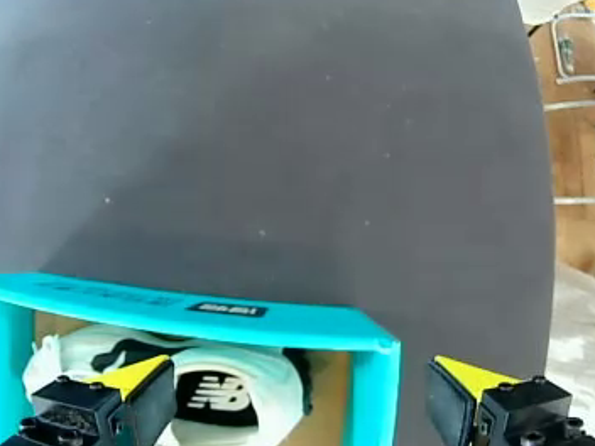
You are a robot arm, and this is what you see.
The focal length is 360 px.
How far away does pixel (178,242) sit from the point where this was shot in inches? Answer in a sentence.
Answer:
From the look of it, pixel (178,242) is 13.2 inches from the camera.
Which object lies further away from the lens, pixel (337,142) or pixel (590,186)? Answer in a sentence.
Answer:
Of the pair pixel (337,142) and pixel (590,186), the one farther out is pixel (590,186).
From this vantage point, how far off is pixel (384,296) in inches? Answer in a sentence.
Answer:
Pixel (384,296) sits 12.9 inches from the camera.
